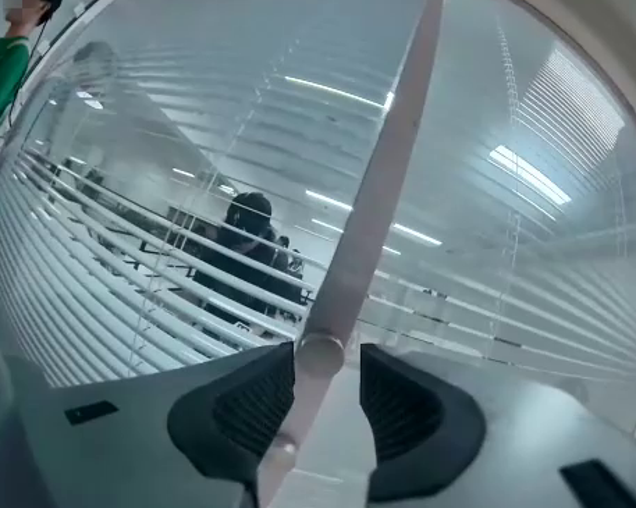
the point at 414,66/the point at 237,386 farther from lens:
point at 414,66
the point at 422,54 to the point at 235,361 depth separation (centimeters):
4.2
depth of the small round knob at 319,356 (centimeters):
10.9
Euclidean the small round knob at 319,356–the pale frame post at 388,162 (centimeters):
12.0
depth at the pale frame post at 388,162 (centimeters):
11.7
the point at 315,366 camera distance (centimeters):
10.9
